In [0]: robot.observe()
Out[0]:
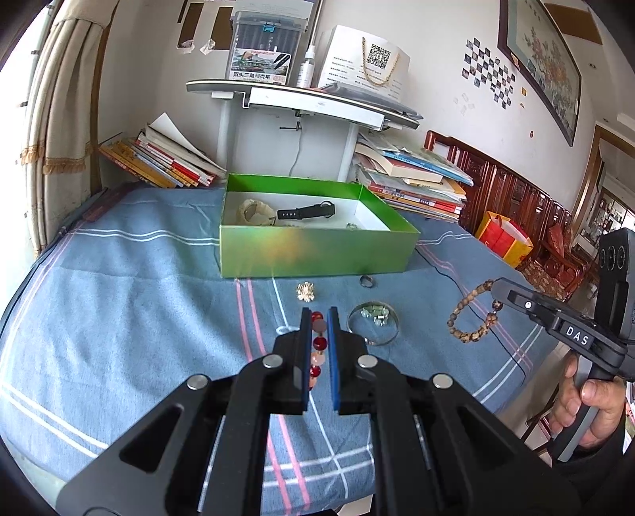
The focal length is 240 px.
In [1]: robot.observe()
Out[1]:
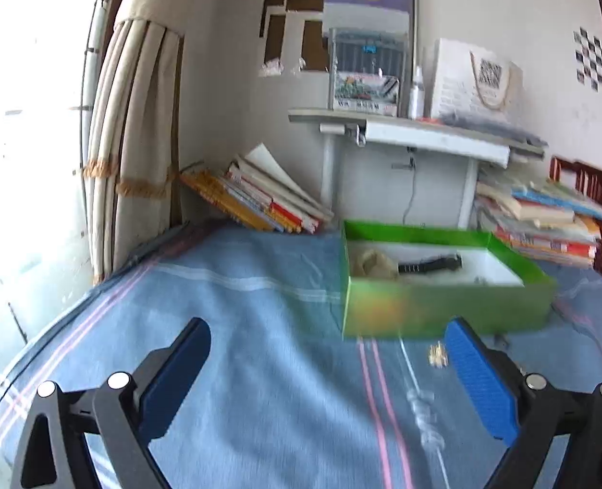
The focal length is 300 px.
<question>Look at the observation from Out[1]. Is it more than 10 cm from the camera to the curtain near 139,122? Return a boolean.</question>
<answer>true</answer>
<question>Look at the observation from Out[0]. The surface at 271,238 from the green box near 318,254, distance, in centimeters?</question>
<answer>6.4 cm</answer>
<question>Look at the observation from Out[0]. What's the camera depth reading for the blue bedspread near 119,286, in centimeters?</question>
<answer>22.4 cm</answer>
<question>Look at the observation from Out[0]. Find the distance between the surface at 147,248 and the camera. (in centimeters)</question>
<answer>29.3 cm</answer>
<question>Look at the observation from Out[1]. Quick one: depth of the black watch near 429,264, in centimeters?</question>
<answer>44.0 cm</answer>
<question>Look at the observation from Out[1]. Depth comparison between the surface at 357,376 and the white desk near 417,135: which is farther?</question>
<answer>the white desk near 417,135</answer>
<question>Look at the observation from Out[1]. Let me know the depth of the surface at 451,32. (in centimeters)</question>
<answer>53.7 cm</answer>
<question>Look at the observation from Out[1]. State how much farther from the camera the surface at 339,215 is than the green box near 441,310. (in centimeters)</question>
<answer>45.7 cm</answer>
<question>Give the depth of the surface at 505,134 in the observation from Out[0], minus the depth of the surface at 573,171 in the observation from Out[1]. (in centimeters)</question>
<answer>24.0 cm</answer>
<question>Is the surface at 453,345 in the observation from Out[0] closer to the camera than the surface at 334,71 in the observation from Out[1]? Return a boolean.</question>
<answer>true</answer>
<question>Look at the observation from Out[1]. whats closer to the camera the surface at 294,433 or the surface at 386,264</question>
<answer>the surface at 294,433</answer>
